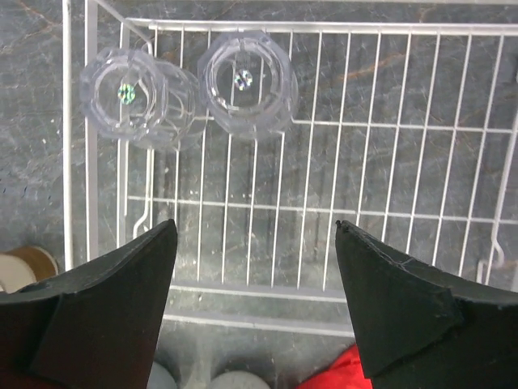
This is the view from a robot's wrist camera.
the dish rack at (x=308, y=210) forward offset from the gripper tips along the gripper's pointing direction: 13 cm
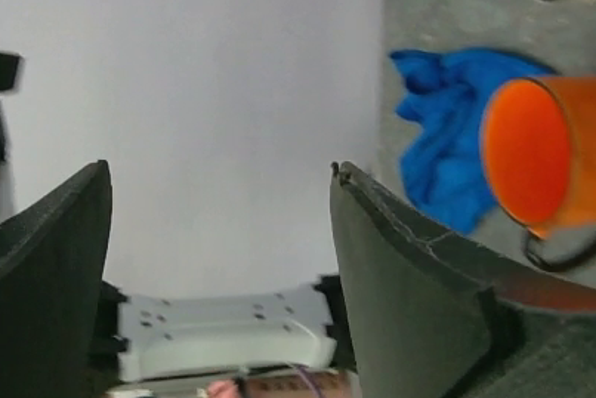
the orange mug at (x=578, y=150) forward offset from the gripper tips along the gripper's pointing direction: 9 cm
